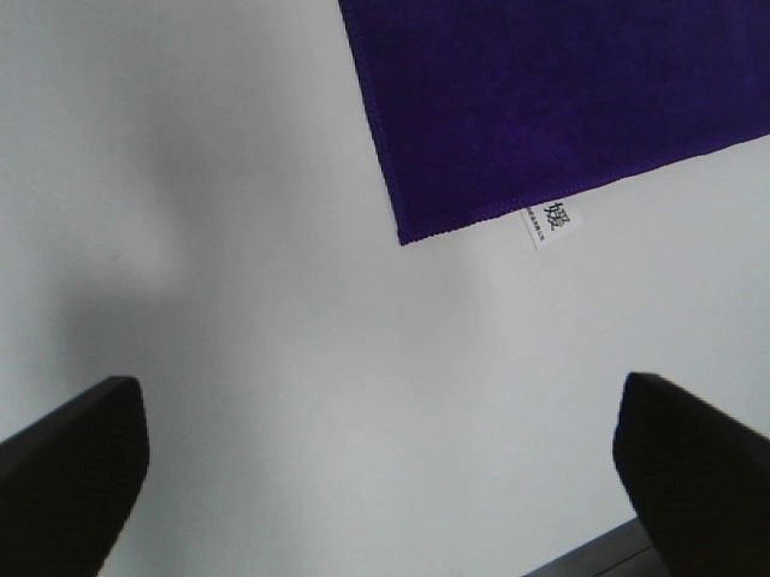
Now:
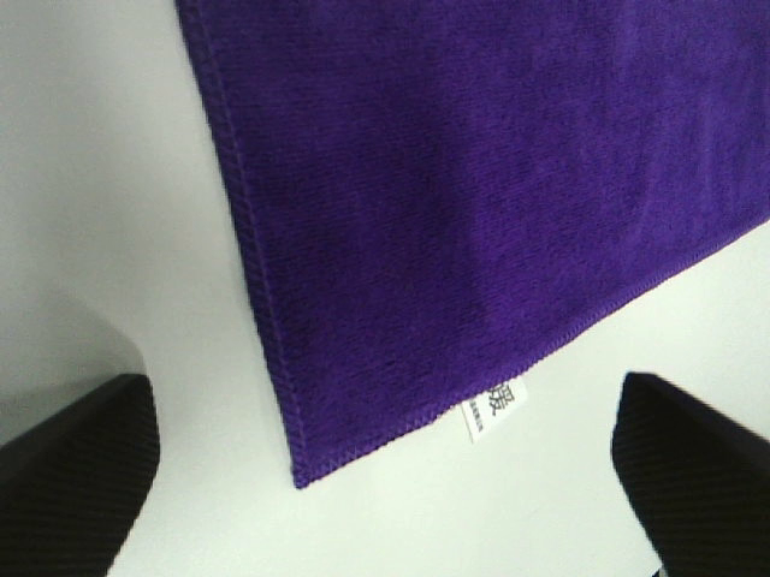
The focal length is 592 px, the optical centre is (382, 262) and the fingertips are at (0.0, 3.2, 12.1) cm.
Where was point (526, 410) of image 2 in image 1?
[580, 232]
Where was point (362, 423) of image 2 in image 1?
[444, 208]
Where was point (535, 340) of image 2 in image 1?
[581, 173]
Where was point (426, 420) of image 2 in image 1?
[492, 215]
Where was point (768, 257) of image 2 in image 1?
out of view
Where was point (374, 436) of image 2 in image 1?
[454, 219]
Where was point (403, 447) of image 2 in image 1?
[479, 236]
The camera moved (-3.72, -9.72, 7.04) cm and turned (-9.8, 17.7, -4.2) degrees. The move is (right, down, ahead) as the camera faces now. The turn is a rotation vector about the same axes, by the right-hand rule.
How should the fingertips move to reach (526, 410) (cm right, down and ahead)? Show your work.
In image 1: (580, 232)
Lens distortion: small
Corrected for the turn = (580, 232) rotated by (9.8, -17.7, 4.2) degrees = (397, 140)
Parallax in y = 140 - 410 = -270 px
Pixels from centre = 140 - 262 = -122 px
Depth = (focal length * move down - pixels from centre * move ahead) / parallax = (592 * (-9.72) - (-122) * 7.04) / (-270) = (-5754.24 - (-858.88)) / (-270) = -4895.36 / (-270) = 18.1 cm
Right of the camera = (x - centre x) * depth / focal length = (526 - 382) * 18.1 / 592 = 4.4 cm
Down from the camera = (y - centre y) * depth / focal length = (410 - 262) * 18.1 / 592 = 4.5 cm
From the fingertips = (right, down, depth) - fingertips = (4.4, 4.5, 18.1) - (0.0, 3.2, 12.1) = (4.4, 1.3, 6.0) cm
Between the fingers? no
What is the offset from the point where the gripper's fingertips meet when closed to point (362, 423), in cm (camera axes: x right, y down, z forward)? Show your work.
In image 1: (444, 208)
Lens distortion: small
Corrected for the turn = (444, 208) rotated by (9.8, -17.7, 4.2) degrees = (266, 99)
Parallax in y = 99 - 423 = -324 px
Pixels from centre = 99 - 262 = -163 px
Depth = (focal length * move down - pixels from centre * move ahead) / parallax = (592 * (-9.72) - (-163) * 7.04) / (-324) = (-5754.24 - (-1147.52)) / (-324) = -4606.72 / (-324) = 14.2 cm
Right of the camera = (x - centre x) * depth / focal length = (362 - 382) * 14.2 / 592 = -0.5 cm
Down from the camera = (y - centre y) * depth / focal length = (423 - 262) * 14.2 / 592 = 3.9 cm
From the fingertips = (right, down, depth) - fingertips = (-0.5, 3.9, 14.2) - (0.0, 3.2, 12.1) = (-0.5, 0.7, 2.1) cm
Between the fingers? no
